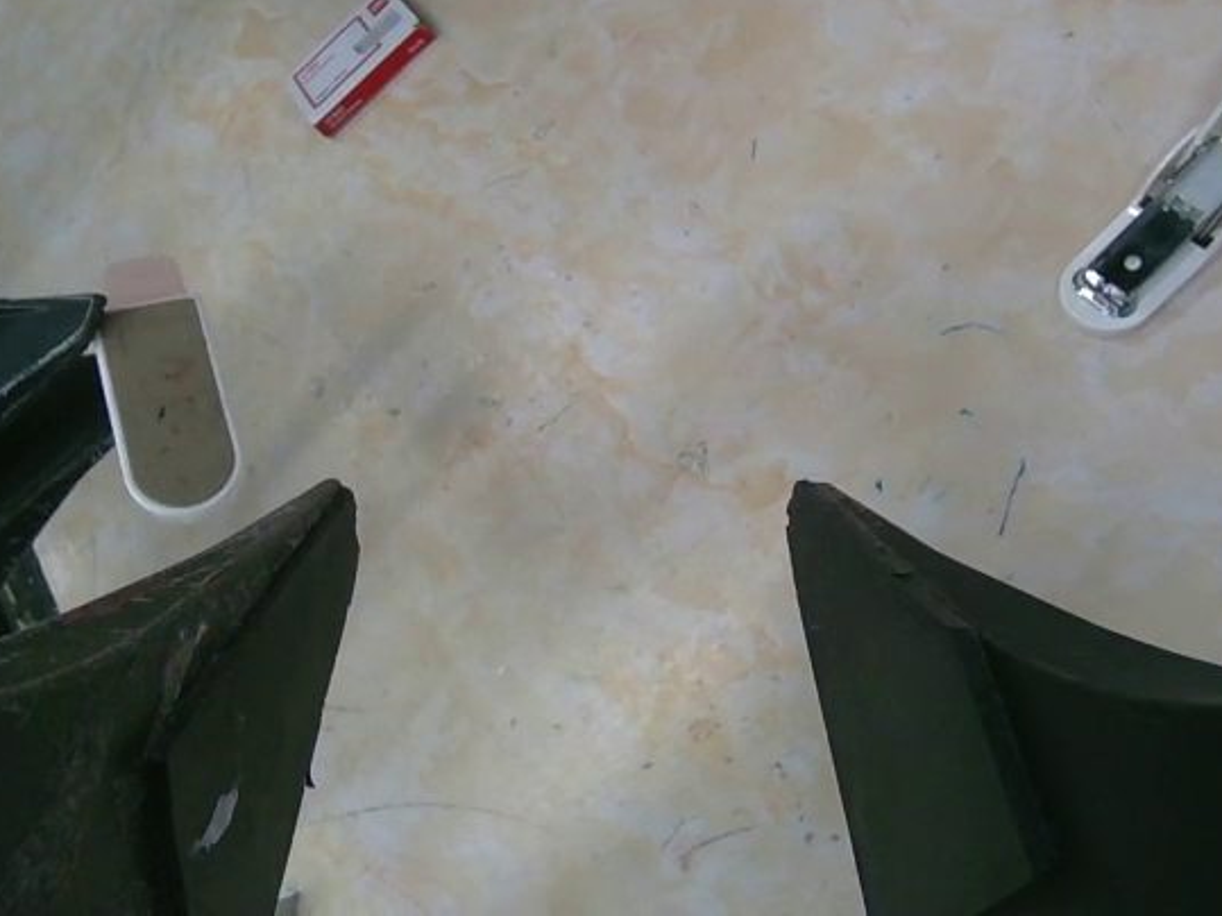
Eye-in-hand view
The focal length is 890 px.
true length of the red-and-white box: 6.7 centimetres.
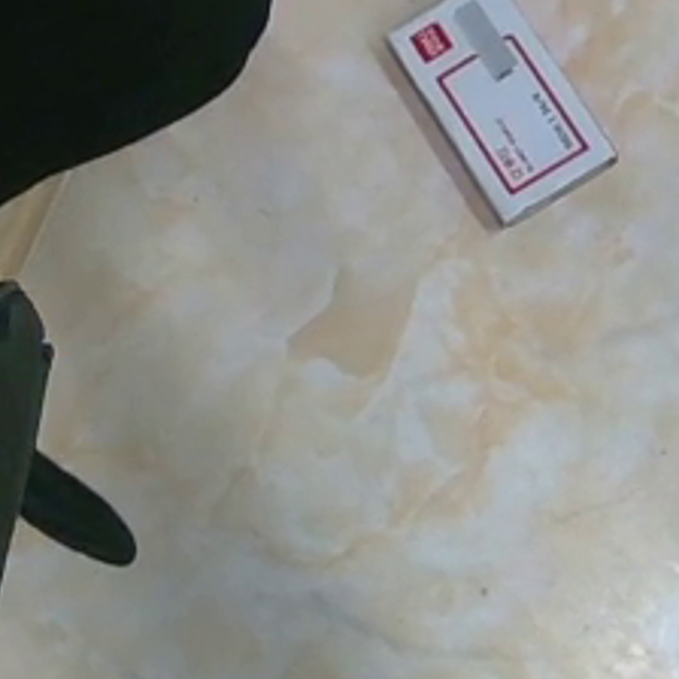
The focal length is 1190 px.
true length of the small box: 6.7 centimetres.
